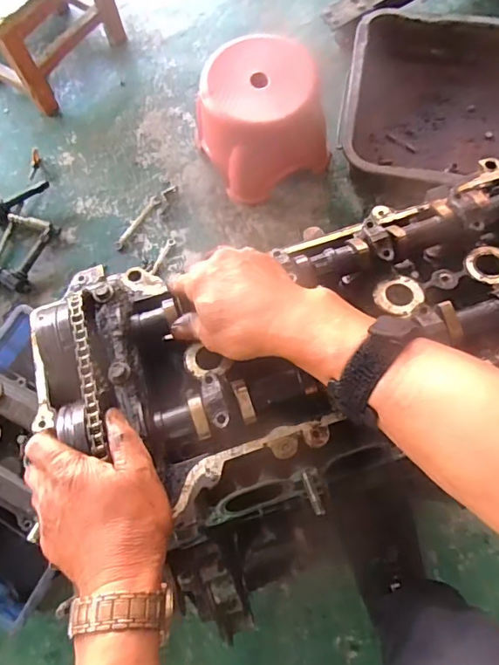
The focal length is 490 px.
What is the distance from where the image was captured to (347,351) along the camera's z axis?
0.932 feet

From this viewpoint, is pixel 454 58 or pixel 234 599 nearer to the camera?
pixel 234 599

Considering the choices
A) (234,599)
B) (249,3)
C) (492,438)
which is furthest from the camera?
(249,3)

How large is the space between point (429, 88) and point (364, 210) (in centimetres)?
33.7

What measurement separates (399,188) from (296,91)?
0.288 m

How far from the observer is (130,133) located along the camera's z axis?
1.107m

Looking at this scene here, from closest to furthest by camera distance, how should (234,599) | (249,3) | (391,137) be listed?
(234,599), (391,137), (249,3)

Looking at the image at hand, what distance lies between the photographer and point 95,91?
1.144m

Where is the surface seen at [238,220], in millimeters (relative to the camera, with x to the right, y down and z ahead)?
(-23, -239, 1034)

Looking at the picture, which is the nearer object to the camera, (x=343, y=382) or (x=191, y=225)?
(x=343, y=382)

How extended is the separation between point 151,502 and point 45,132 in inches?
41.84

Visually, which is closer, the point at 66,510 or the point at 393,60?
the point at 66,510

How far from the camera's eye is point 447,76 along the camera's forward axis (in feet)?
3.549

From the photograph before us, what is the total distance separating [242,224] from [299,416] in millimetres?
720

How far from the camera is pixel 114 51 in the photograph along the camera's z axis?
1.166 meters

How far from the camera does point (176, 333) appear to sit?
39.9cm

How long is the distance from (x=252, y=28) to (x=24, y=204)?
73.3cm

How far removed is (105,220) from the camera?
41.09 inches

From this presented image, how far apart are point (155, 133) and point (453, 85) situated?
0.673 metres

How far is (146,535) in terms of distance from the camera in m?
0.300

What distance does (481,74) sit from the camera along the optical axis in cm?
107.3

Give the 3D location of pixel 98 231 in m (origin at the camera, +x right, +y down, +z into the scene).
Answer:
(-0.325, -0.216, 1.044)

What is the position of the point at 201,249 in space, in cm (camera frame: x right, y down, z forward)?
(-10.1, -17.4, 101.6)
